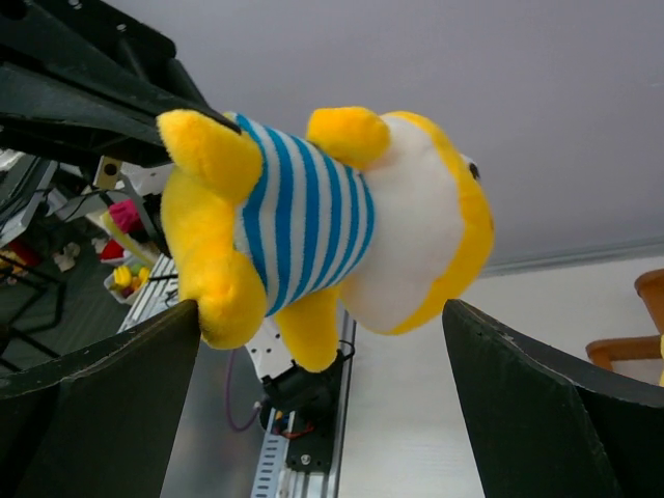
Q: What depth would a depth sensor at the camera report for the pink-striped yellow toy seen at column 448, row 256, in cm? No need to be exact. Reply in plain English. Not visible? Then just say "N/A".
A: N/A
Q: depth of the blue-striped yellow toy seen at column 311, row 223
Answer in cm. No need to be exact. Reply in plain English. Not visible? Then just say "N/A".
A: It's roughly 15 cm from the lens.
